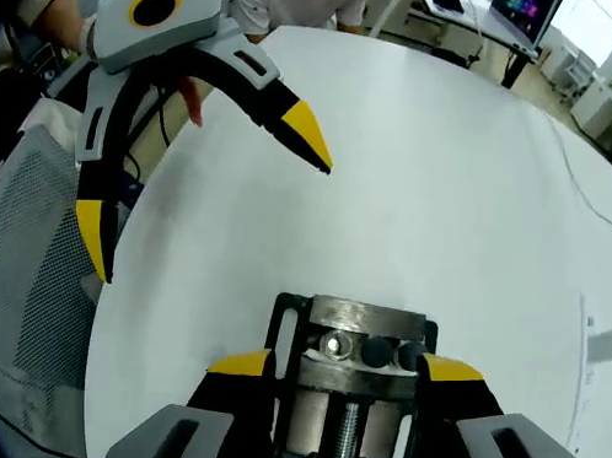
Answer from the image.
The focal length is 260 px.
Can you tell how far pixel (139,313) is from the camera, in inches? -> 7.6 in.
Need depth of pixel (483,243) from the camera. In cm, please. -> 22.7 cm.
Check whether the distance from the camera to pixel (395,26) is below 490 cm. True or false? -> true
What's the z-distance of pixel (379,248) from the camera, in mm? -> Approximately 224 mm.
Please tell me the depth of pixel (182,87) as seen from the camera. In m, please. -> Around 0.179 m.
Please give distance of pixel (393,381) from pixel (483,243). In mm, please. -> It's about 180 mm.
